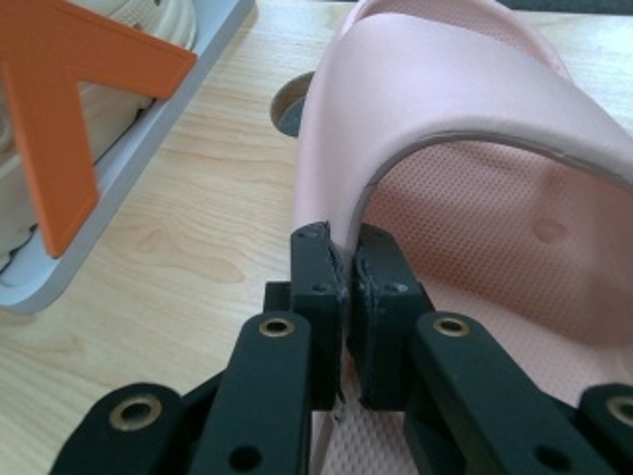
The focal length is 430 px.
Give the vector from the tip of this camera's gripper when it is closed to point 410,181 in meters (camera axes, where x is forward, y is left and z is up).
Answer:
(0.053, -0.030, 0.028)

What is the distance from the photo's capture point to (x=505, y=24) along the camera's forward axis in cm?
18.8

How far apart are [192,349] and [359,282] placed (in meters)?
0.121

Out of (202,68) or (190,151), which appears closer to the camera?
(190,151)

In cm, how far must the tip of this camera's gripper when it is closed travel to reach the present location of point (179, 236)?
12.6

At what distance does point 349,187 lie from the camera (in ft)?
0.296

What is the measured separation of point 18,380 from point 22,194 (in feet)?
0.294

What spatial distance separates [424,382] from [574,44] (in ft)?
0.718

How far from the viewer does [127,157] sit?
0.770 feet

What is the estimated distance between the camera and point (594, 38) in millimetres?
216

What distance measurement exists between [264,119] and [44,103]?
10.6 centimetres

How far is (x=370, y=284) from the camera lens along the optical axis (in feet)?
0.269

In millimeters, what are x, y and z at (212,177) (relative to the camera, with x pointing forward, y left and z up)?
(228, 55, 32)

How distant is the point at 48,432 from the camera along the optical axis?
180 millimetres

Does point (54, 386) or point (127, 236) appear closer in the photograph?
point (54, 386)

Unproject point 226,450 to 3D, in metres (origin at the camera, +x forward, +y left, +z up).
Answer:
(0.049, 0.010, -0.024)

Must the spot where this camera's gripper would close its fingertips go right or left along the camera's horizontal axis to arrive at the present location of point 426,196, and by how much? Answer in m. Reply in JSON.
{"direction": "right", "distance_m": 0.036}

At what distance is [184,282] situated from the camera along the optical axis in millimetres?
200

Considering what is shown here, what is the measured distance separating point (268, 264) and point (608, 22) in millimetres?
208

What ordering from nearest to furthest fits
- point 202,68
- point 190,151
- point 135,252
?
point 135,252 < point 190,151 < point 202,68

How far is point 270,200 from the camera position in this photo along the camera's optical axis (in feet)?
0.693

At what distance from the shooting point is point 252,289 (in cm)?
19.0

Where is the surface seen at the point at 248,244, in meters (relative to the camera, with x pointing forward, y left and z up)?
(0.202, 0.032, -0.003)

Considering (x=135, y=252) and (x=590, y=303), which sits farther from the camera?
(x=135, y=252)

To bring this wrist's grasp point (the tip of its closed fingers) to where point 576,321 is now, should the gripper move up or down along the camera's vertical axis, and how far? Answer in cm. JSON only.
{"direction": "down", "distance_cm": 1.8}

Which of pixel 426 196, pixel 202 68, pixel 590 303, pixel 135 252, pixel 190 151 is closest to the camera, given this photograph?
pixel 590 303
